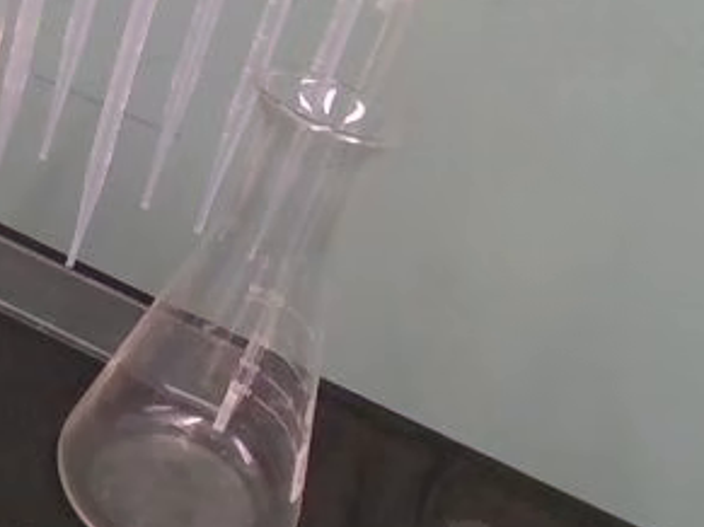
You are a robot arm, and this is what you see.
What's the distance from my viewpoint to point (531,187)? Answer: 638 mm
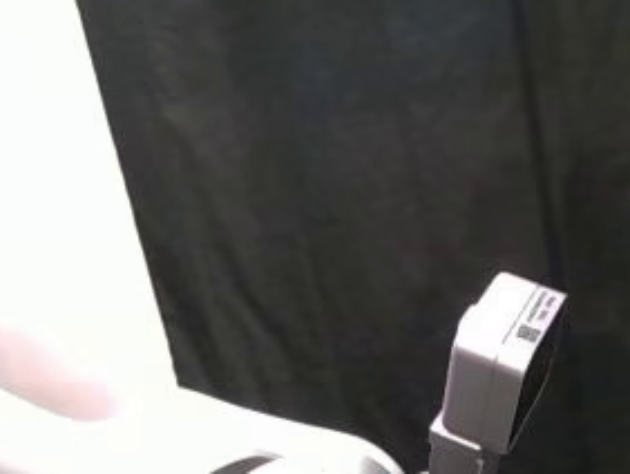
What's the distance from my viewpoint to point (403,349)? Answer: 1283 mm
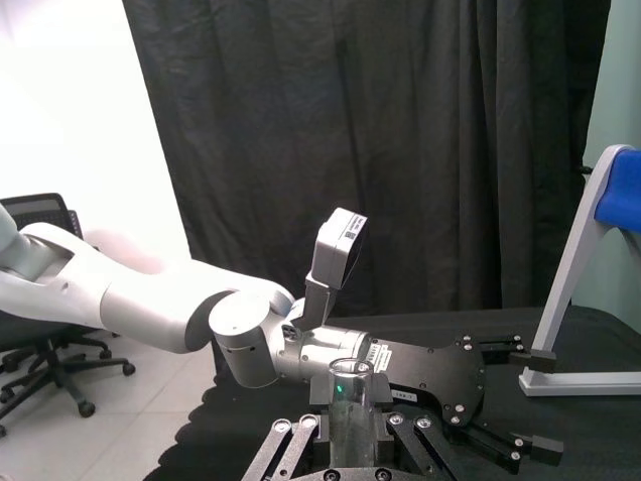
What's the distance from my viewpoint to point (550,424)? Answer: 406 mm
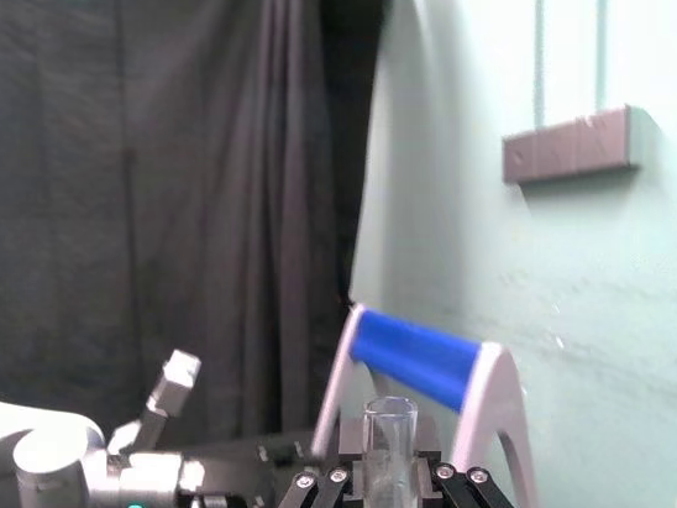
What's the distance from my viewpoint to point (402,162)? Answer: 1336 mm
